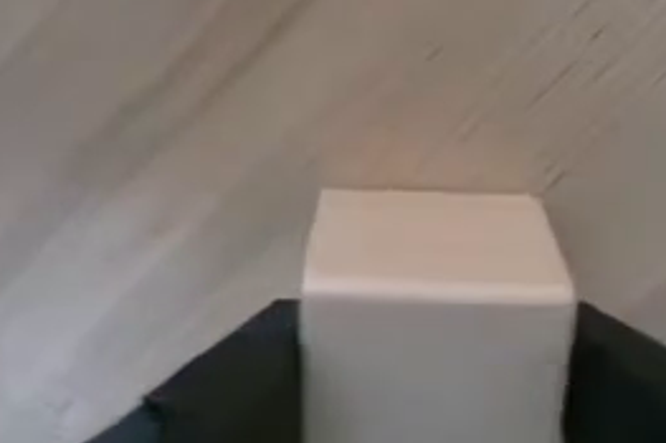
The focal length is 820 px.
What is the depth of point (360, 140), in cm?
11.4
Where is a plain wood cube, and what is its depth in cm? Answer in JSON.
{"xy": [436, 337], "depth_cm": 9.5}
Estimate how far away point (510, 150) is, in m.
0.11
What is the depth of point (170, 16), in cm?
10.8
